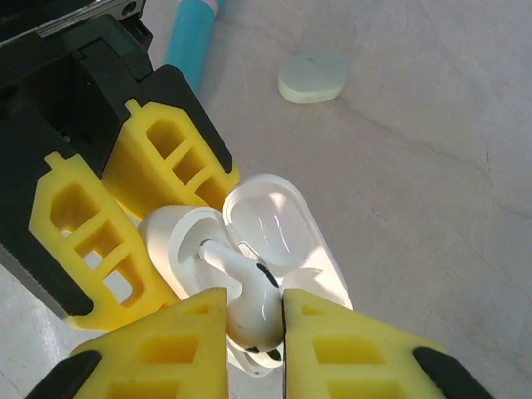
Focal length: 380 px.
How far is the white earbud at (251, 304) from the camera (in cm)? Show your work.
Physical size ≈ 2.6 cm
Opposite edges: (231, 250), (268, 351)
Size in pixels = √((268 - 231)² + (351 - 250)²) = 108 px
Distance = focal length × physical size / size in pixels = 380 × 2.6 / 108 = 9.1 cm
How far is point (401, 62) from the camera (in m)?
0.362
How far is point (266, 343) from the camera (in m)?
0.084
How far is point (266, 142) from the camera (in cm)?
32.6
